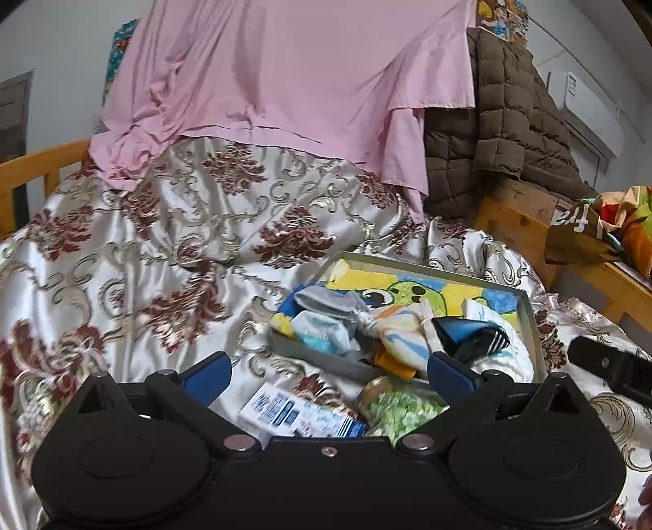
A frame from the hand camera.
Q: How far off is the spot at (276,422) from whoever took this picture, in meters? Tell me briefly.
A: In camera coordinates, the spot at (276,422) has a depth of 0.252 m.
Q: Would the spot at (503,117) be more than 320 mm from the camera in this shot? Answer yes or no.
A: Yes.
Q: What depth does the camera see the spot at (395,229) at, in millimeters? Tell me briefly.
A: The camera is separated from the spot at (395,229) by 703 mm.
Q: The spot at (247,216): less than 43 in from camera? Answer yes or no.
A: Yes.
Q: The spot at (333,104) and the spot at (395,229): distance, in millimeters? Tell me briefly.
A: The distance separating the spot at (333,104) and the spot at (395,229) is roughly 553 mm.
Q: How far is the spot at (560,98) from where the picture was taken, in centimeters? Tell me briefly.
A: The spot at (560,98) sits 100.3 cm from the camera.
